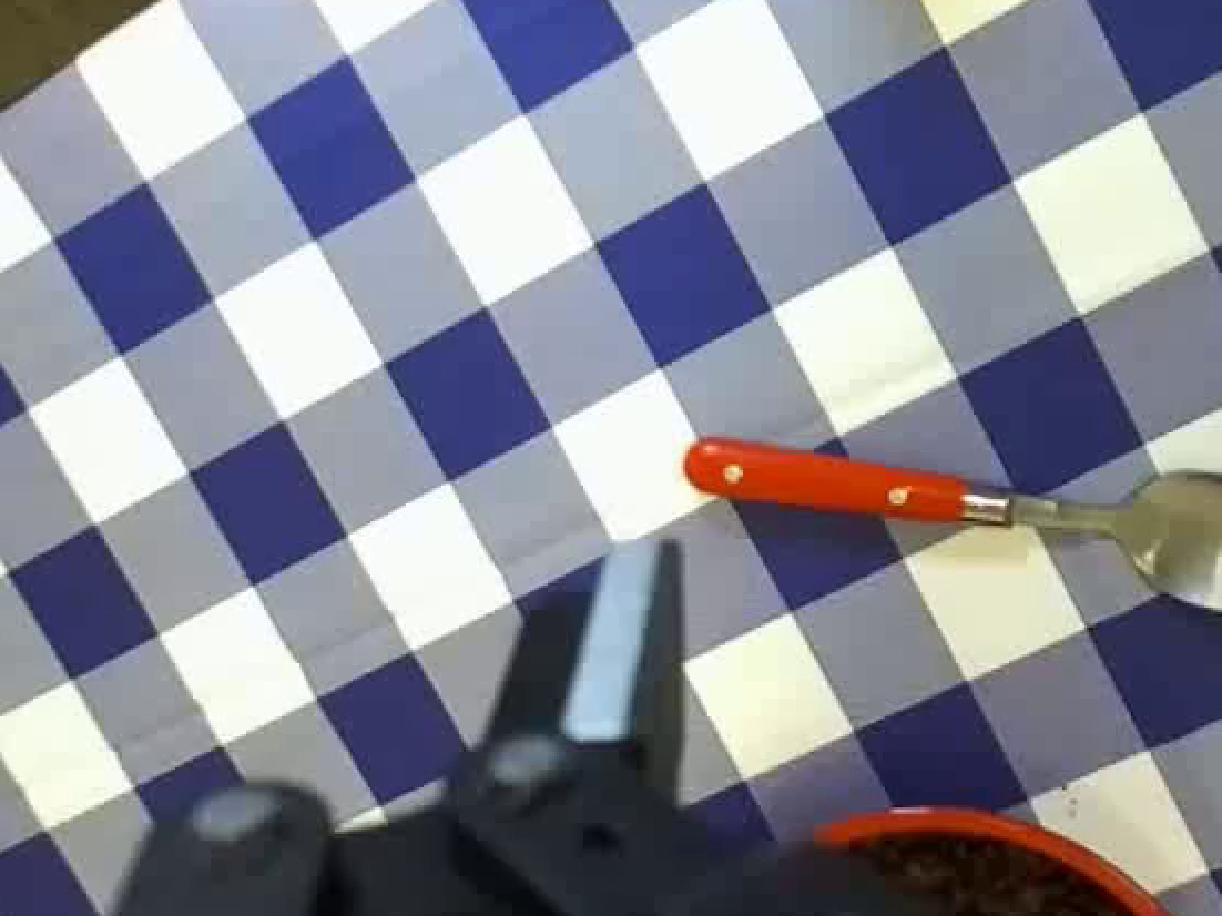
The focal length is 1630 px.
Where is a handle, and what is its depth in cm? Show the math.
Pixel: (750, 473)
Endpoints: (685, 464), (965, 497)
Span in the image = √((965 - 685)² + (497 - 464)²) = 282 px
Real span ≈ 8.5 cm
Depth = focal length × real span / span in the image = 1630 × 8.5 / 282 = 49.1 cm
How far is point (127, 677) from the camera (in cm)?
55.7
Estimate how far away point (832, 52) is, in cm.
47.0
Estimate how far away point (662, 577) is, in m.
0.146
